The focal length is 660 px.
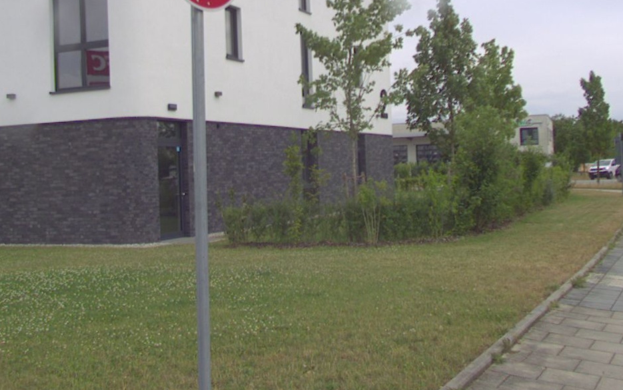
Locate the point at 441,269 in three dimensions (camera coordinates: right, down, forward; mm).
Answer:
(1730, 957, 9259)

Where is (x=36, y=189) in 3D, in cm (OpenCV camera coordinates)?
(-673, -13, 1570)

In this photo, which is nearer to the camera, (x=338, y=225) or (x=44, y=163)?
(x=338, y=225)

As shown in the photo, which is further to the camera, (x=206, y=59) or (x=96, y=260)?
(x=206, y=59)

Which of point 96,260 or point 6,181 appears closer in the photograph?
point 96,260

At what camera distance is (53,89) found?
15.6 m

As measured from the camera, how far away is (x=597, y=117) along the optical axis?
4579 cm

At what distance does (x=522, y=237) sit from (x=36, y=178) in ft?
36.3

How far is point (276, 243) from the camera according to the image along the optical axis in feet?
45.7

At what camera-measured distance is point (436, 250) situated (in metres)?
11.8

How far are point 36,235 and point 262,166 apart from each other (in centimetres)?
676

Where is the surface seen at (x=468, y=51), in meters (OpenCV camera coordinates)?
(4.52, -4.09, 19.73)

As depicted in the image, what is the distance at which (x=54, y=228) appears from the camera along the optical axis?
612 inches

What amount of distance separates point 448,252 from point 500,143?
177 inches

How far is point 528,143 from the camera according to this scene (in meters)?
21.6

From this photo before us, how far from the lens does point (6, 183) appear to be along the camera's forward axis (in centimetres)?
1599

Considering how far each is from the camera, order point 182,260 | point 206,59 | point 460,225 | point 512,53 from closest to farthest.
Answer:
point 182,260 → point 460,225 → point 206,59 → point 512,53

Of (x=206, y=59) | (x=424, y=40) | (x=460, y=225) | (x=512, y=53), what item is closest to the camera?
(x=460, y=225)

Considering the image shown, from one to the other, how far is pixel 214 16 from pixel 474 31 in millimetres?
8219

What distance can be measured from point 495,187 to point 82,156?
934 cm

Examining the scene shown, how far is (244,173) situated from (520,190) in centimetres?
727

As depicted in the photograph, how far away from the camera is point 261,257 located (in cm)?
1165

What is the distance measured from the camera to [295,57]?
850 inches
